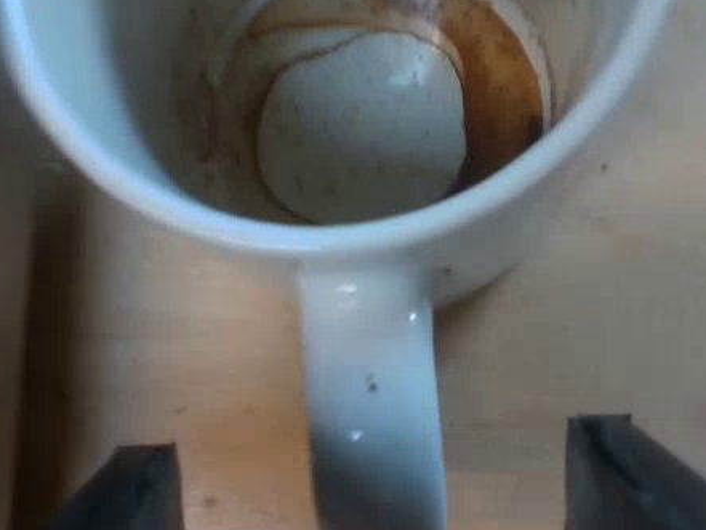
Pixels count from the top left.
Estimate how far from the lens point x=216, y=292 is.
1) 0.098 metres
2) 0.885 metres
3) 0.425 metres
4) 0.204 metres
4) 0.204 metres
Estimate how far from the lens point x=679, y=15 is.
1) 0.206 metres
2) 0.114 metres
1) 0.206 metres
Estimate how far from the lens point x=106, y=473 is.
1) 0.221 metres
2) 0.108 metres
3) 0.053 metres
2) 0.108 metres
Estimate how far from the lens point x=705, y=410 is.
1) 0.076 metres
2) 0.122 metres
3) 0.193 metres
3) 0.193 metres
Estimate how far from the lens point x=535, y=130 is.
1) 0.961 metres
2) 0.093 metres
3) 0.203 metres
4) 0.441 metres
3) 0.203 metres
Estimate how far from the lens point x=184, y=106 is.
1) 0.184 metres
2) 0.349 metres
1) 0.184 metres
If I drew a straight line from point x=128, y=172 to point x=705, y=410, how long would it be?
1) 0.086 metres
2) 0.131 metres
2) 0.131 metres
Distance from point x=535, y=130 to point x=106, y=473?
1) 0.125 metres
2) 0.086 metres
1) 0.125 metres
